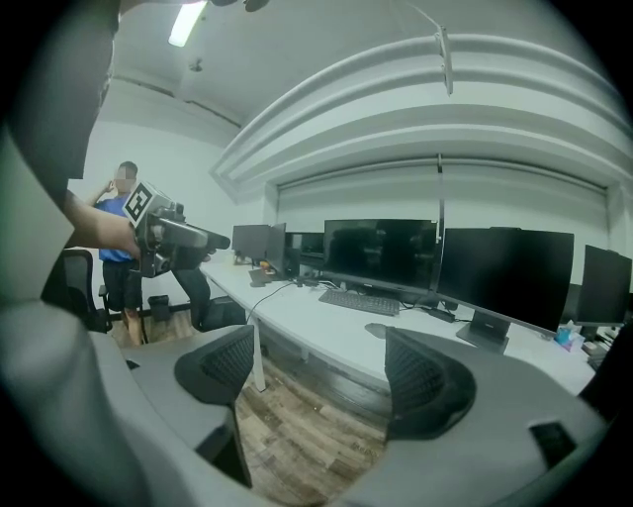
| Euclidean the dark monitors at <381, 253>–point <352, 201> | 731 millimeters |
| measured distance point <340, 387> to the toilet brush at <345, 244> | toilet brush not found |
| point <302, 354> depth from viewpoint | 1240 millimeters |
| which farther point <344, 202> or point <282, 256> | point <344, 202> |
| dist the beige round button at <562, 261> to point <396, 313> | not visible |
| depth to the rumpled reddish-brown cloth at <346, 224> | no rumpled reddish-brown cloth visible |
